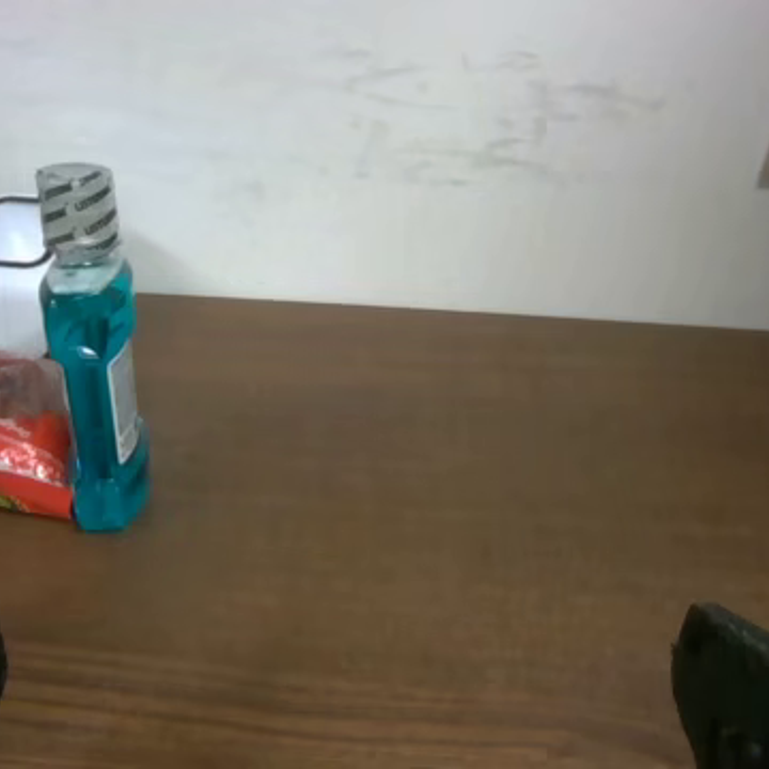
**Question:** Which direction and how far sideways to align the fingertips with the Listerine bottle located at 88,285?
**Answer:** For the Listerine bottle located at 88,285: 10.8cm left.

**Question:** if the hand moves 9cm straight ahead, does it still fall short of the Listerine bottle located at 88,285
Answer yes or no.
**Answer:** yes

